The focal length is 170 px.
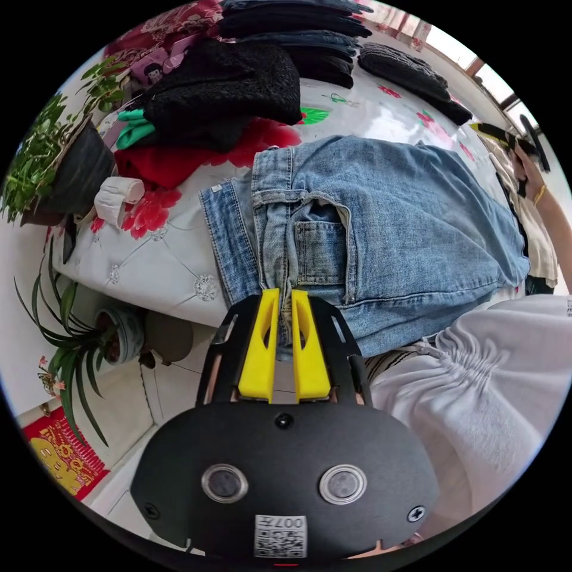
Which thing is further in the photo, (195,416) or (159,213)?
(159,213)

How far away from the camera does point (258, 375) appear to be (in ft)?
0.217

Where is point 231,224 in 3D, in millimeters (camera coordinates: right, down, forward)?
(-60, -70, 163)

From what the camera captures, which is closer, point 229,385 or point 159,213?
point 229,385

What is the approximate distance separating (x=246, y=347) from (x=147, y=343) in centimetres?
80.6

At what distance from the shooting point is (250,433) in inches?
1.64

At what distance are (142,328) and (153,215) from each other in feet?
2.075

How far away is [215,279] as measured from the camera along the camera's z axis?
0.578ft

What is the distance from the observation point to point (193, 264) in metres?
0.177

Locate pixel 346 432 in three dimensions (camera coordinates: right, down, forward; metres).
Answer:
(0.019, 0.047, 0.042)

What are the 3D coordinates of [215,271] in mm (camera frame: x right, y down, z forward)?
(-81, -21, 176)

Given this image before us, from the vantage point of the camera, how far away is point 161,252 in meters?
0.175

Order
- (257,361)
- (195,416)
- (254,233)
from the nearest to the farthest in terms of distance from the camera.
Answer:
(195,416)
(257,361)
(254,233)

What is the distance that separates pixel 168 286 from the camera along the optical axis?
0.177 meters

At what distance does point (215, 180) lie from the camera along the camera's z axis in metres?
0.183

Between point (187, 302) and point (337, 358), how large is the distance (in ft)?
0.591

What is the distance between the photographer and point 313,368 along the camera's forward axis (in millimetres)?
70

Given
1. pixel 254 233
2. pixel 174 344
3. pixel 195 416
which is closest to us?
pixel 195 416

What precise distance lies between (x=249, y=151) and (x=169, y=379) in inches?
50.38

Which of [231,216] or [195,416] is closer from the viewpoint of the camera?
[195,416]

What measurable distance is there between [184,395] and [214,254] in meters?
1.194

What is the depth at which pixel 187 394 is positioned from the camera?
2.840ft

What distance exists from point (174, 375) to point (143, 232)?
1.083 meters
